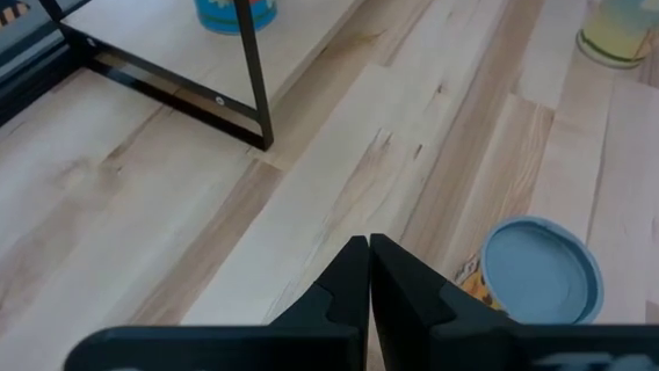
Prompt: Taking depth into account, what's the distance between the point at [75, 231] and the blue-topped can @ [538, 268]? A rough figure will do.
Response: ~299 millimetres

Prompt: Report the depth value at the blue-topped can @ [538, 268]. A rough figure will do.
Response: ~206 millimetres

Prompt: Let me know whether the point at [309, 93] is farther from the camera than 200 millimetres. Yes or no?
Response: yes

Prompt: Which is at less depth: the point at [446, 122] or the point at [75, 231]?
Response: the point at [75, 231]

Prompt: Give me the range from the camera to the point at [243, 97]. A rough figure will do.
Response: ~270 millimetres

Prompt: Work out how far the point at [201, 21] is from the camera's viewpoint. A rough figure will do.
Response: ~310 millimetres

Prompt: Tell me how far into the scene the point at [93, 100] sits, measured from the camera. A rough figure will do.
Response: ~325 millimetres

